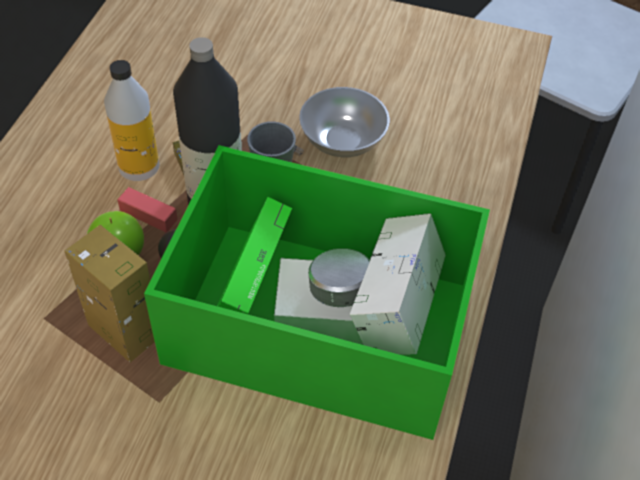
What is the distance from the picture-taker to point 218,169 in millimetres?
1243

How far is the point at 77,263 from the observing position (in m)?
1.117

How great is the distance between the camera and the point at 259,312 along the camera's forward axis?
1279mm

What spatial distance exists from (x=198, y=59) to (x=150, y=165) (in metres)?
0.300

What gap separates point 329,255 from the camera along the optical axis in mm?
1200

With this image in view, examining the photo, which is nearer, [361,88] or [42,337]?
[42,337]

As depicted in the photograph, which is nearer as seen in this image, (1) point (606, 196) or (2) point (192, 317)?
(2) point (192, 317)

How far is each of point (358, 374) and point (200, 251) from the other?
30.4 cm

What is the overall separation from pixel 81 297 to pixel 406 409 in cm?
45.2

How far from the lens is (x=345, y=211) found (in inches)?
49.78

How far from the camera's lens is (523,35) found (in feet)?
5.497

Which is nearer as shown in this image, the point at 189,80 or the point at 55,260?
the point at 189,80

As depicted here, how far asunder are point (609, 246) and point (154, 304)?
0.774 metres

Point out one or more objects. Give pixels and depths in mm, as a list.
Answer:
- block [147,209]: 1354 mm

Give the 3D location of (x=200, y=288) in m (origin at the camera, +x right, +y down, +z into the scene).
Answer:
(-0.172, 0.070, 1.301)

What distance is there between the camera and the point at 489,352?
88.31 inches

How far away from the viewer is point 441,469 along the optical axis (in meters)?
1.145

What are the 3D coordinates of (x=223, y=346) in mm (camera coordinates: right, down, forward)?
(-122, 134, 1137)
